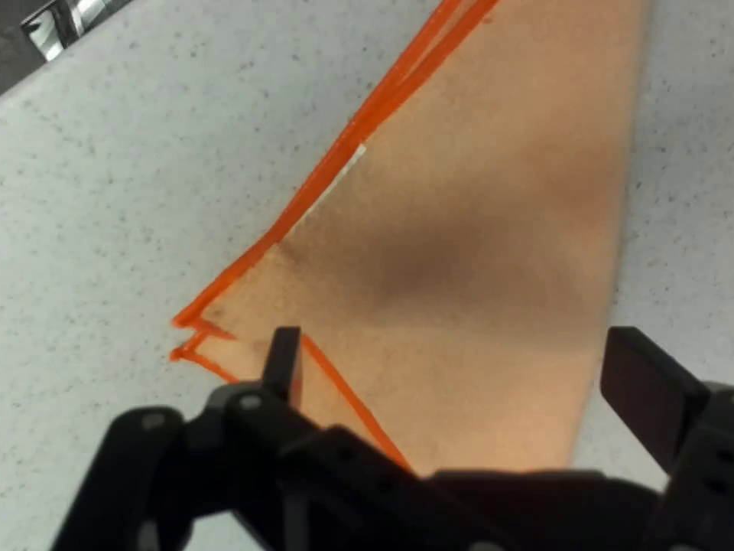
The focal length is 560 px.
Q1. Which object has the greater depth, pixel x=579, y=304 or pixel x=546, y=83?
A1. Pixel x=579, y=304 sits farther back.

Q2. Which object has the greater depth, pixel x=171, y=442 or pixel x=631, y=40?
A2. Pixel x=631, y=40 sits farther back.

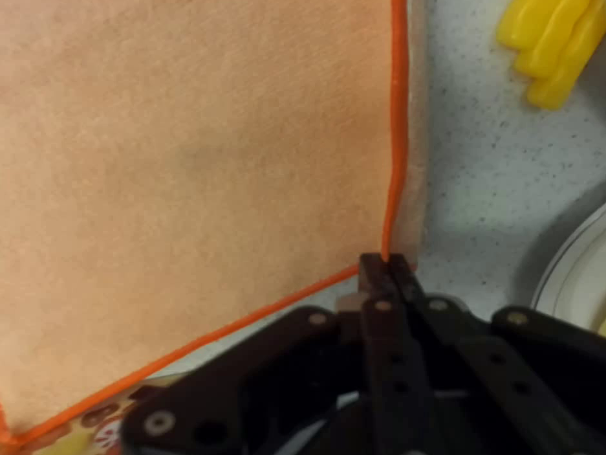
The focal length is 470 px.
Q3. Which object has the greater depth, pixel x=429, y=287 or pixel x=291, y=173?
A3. Pixel x=429, y=287 sits farther back.

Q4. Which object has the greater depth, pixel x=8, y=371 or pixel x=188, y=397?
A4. Pixel x=8, y=371 sits farther back.

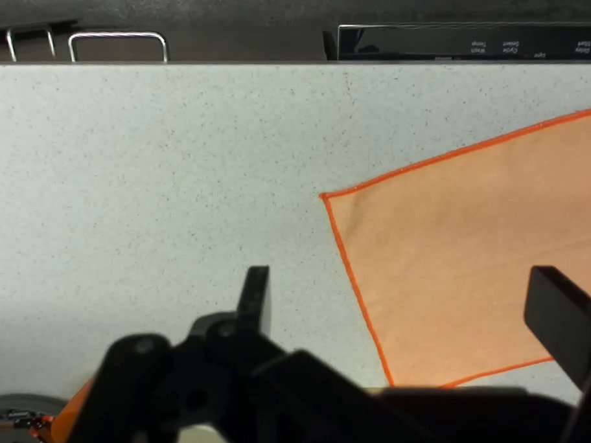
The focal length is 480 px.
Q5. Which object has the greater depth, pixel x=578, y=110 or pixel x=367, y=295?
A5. Pixel x=367, y=295 sits farther back.

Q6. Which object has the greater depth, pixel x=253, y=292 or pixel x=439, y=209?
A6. Pixel x=439, y=209 sits farther back.

